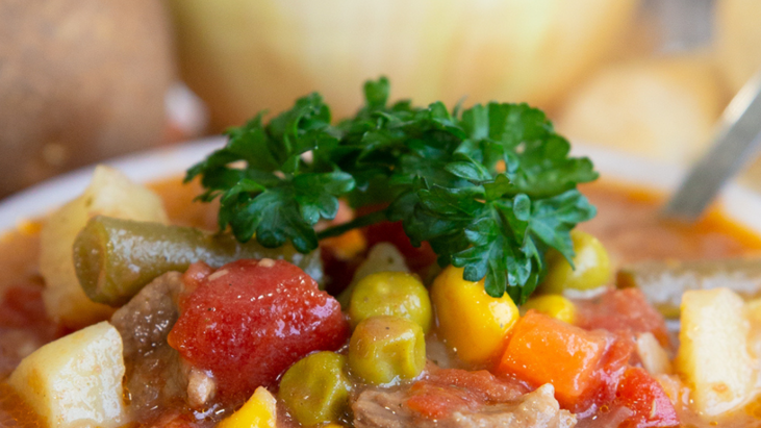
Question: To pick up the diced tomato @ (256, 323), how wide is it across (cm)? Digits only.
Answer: 2.2

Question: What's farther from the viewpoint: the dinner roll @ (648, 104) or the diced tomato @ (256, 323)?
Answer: dinner roll

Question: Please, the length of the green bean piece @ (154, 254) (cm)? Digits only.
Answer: 3.3

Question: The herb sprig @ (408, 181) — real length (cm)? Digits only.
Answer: 5.2

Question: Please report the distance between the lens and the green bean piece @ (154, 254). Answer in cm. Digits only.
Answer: 31.8

